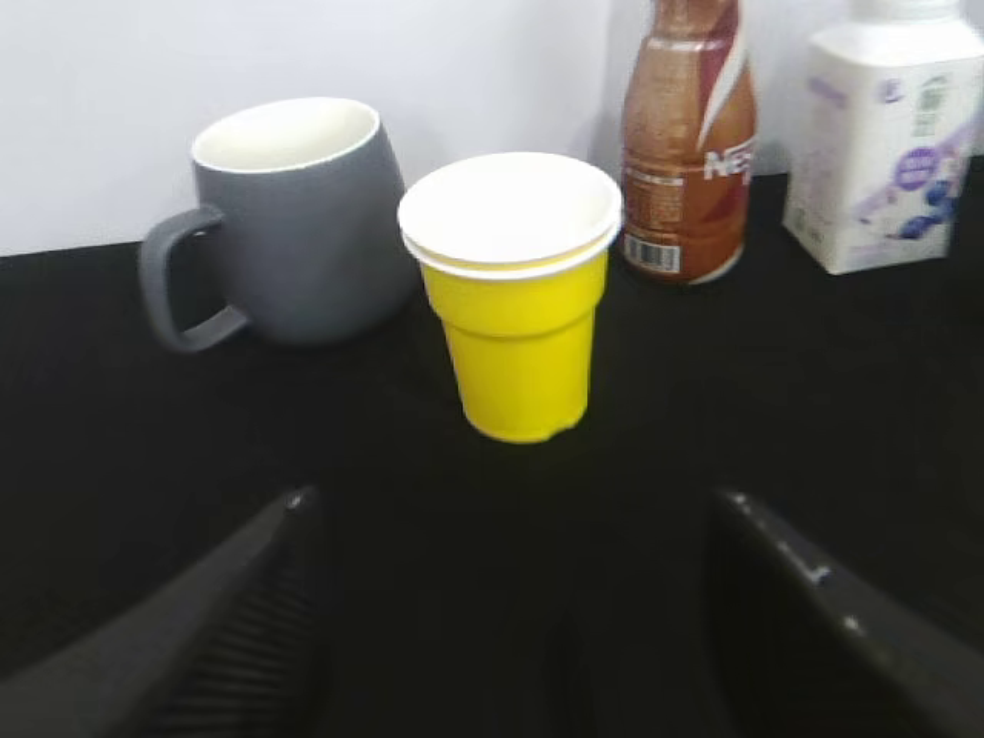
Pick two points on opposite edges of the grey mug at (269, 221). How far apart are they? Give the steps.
Actual span ≈ 10.7 cm
Opposite edges: (254, 107), (286, 343)
Span in the image = sqrt((286 - 254)^2 + (343 - 107)^2) = 238 px
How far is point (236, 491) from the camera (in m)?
0.258
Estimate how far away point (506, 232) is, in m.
0.247
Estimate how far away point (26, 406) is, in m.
0.305
